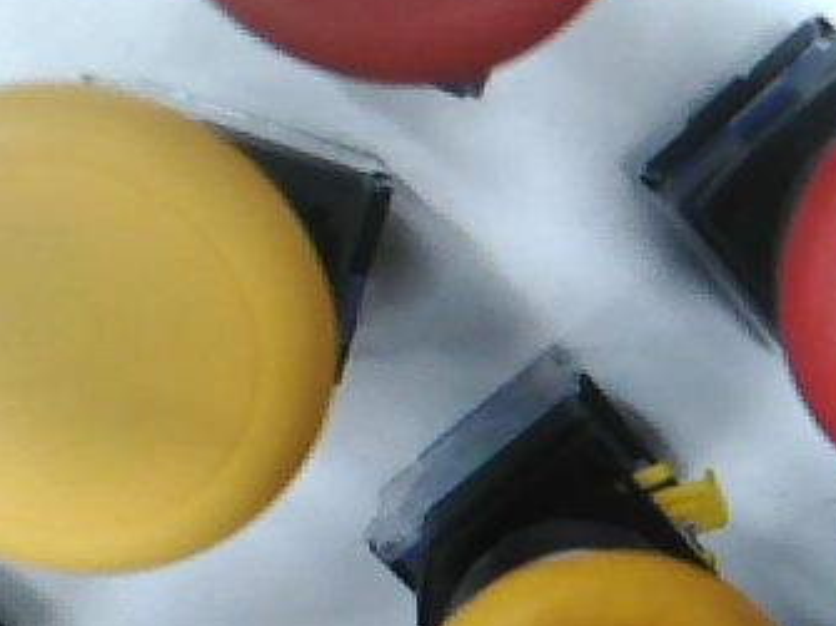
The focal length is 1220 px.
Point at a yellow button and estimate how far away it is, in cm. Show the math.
Pixel: (76, 327)
Endpoints: (74, 86), (74, 569)
Span in pixels = 569 - 86 = 483 px
True span ≈ 3.7 cm
Depth = focal length · true span / span in pixels = 1220 · 3.7 / 483 = 9.3 cm
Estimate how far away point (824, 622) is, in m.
0.193
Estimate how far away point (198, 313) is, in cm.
9.3
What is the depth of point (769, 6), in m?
0.165
